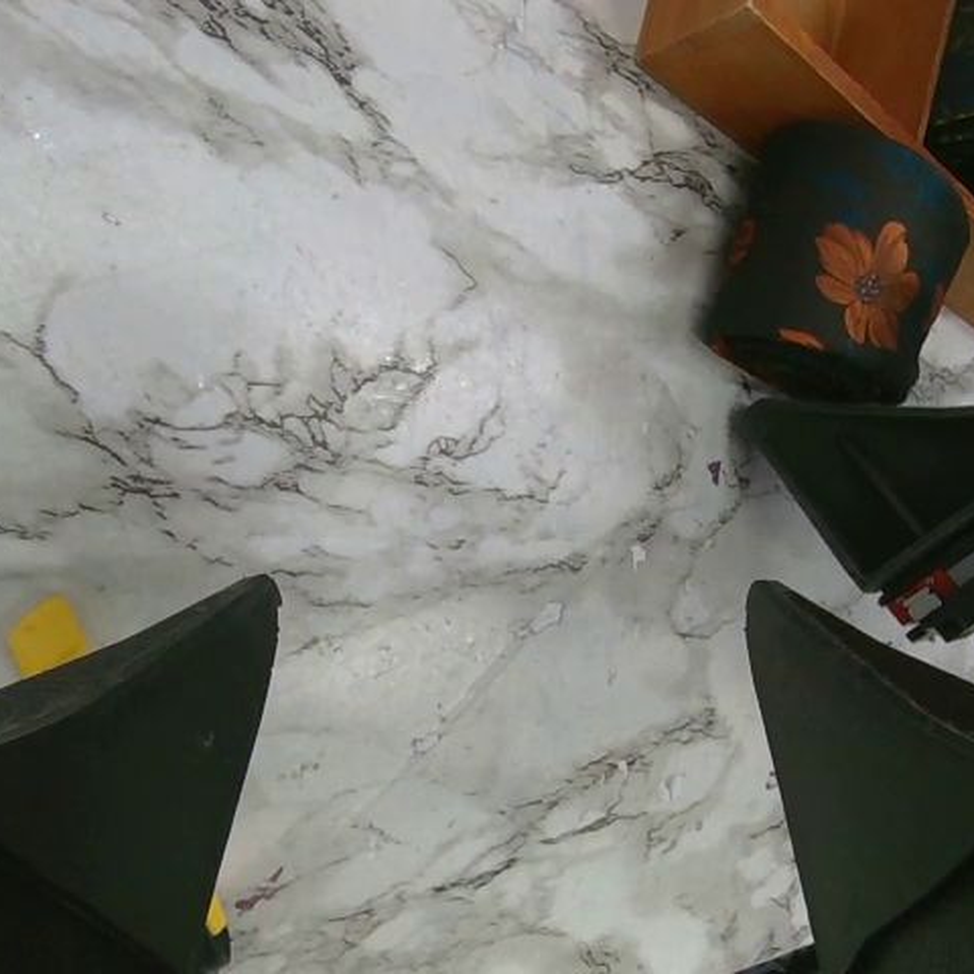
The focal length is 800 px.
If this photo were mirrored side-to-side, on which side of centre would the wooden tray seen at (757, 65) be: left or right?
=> left
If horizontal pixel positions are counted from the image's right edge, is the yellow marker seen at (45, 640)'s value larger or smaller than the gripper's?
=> larger
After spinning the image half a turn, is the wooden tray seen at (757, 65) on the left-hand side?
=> yes
